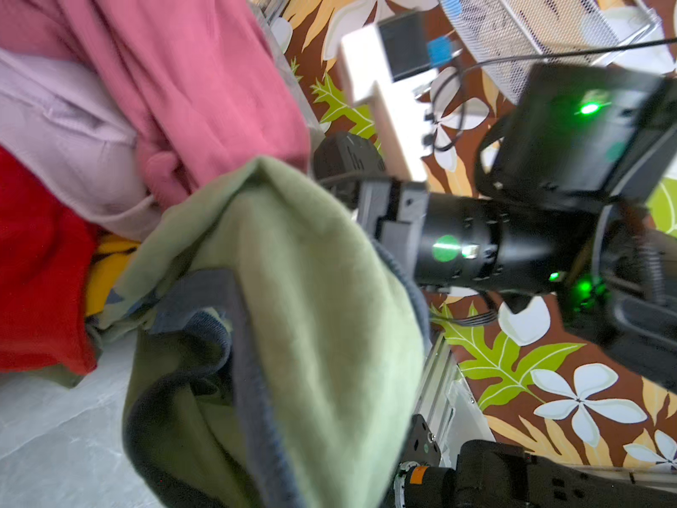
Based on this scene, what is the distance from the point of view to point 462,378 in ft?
1.974

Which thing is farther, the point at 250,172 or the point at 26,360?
the point at 26,360

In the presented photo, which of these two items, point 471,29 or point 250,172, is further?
point 471,29

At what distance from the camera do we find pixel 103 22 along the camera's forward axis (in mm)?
122

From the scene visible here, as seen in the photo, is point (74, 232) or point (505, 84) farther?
point (505, 84)

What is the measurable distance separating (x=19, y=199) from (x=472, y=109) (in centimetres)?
54.3

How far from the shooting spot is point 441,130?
50.4 centimetres

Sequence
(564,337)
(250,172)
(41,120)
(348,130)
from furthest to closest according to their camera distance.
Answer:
(348,130) → (564,337) → (41,120) → (250,172)

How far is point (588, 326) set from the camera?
15.2cm

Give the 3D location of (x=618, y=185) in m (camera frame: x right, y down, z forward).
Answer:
(0.136, -0.031, 0.145)

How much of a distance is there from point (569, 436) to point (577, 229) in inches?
21.91

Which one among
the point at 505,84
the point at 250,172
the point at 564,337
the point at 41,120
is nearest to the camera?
the point at 250,172

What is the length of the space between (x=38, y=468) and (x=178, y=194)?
17.4cm

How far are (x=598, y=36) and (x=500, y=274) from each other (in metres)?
0.417

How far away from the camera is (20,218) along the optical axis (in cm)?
13.0

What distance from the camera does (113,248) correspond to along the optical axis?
0.154m

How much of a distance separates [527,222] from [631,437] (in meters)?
0.563

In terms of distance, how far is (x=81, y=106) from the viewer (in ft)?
0.437

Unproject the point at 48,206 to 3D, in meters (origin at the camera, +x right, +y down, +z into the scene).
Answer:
(-0.149, -0.023, 0.139)

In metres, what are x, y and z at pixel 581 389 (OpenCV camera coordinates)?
(0.410, 0.213, 0.502)

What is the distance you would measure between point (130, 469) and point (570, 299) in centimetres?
29.1

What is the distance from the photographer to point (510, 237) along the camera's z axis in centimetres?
16.2

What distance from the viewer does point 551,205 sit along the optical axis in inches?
6.10
